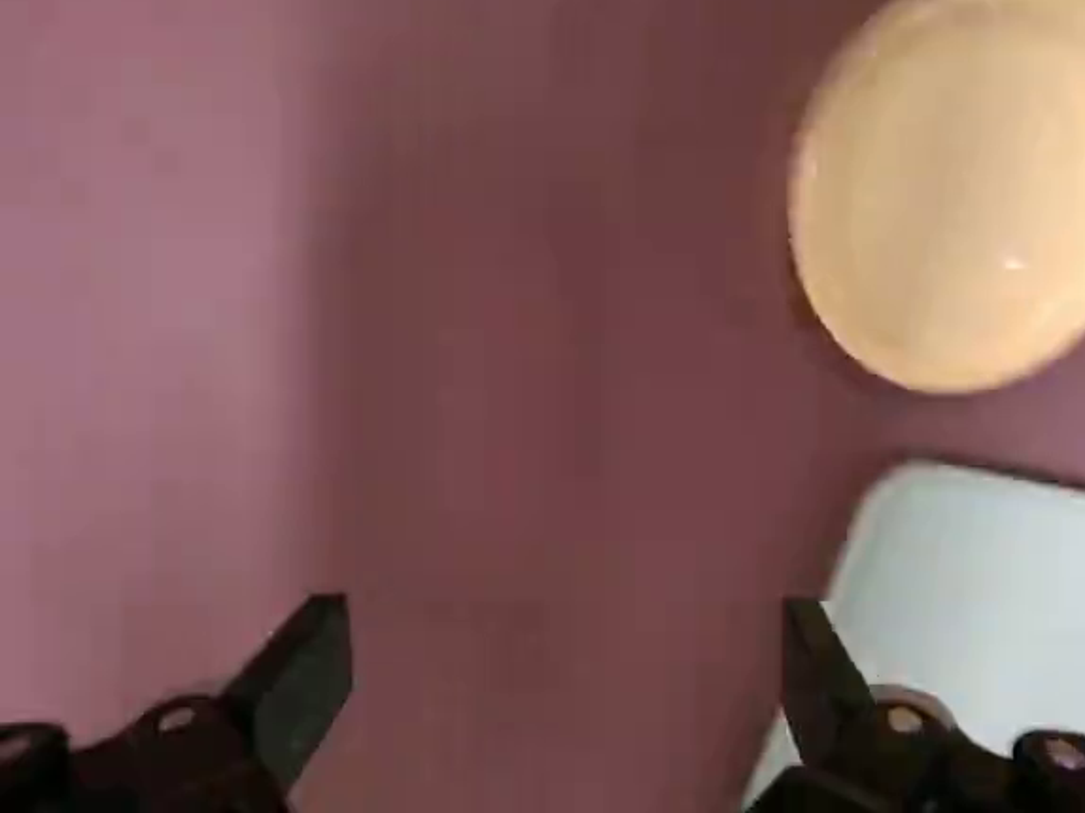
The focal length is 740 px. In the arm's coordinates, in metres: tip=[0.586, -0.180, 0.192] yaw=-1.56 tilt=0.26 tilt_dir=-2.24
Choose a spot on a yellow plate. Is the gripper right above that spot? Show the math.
Yellow plate: at (980, 155)
Spot straight below the gripper: (511, 361)
Offset right in the picture ~ 0.228 m
Offset up in the picture ~ 0.091 m
Picture right, in the arm's axes = (cos(yaw), sin(yaw)) = (cos(-1.56), sin(-1.56)) = (0.011, -1.000)
Picture up, in the arm's axes = (-sin(yaw), cos(yaw)) = (1.000, 0.011)
Move = offset right * picture right + offset up * picture up = 0.228 * (0.011, -1.000) + 0.091 * (1.000, 0.011) = (0.094, -0.227) m
Target = tip + move = (0.586, -0.180) + (0.094, -0.227) = (0.680, -0.407) m
Distance to move = sqrt(0.094**2 + (-0.227)**2) = 0.246 m
Lined up (within 0.02 m)? 0.246 >= 0.02, so no
